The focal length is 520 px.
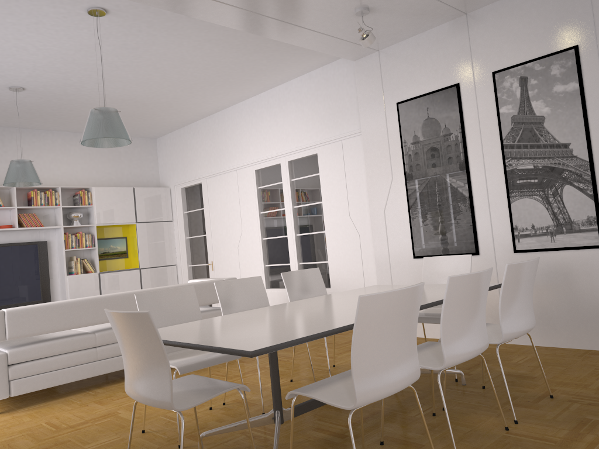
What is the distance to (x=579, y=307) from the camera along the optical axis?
15.0 ft

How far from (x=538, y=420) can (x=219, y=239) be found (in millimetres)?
6418

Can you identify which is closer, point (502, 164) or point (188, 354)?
point (188, 354)

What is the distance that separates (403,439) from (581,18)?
3.84 m

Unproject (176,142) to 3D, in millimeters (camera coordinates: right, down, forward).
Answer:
(-2301, -1322, 9690)

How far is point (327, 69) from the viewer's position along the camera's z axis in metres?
6.89

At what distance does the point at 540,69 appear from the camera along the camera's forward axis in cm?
474

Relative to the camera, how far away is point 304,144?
23.8ft

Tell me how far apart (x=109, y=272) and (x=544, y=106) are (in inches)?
283

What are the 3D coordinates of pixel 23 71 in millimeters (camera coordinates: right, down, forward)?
(-3259, -1676, 6115)

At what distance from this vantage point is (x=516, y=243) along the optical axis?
195 inches

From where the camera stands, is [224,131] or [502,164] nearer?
[502,164]

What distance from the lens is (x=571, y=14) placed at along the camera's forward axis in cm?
456

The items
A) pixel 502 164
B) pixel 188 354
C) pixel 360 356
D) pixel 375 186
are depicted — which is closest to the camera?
pixel 360 356

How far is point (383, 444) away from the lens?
9.50 feet

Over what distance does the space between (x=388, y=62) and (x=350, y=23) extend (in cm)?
93

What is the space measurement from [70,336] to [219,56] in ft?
11.6

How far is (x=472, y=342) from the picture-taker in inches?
109

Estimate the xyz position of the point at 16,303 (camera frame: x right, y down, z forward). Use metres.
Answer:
(-4.39, 1.39, 8.05)

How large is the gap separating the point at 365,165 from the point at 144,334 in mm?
4302

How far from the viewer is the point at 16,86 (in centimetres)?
657

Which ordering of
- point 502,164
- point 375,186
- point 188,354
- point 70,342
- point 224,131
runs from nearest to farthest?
point 188,354, point 70,342, point 502,164, point 375,186, point 224,131

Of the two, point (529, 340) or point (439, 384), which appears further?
point (529, 340)
